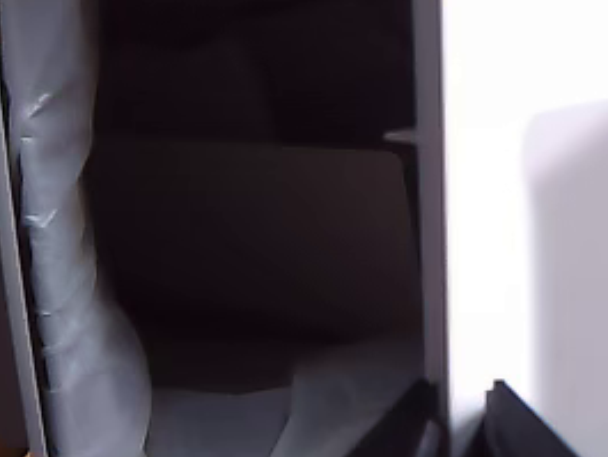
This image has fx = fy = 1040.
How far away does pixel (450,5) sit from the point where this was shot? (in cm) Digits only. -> 11.4
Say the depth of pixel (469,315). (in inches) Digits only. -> 4.7
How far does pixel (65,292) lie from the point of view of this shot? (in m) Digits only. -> 0.288
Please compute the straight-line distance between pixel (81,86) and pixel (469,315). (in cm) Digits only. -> 19.6
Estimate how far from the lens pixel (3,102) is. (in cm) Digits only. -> 27.4
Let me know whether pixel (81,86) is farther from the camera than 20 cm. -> Yes.
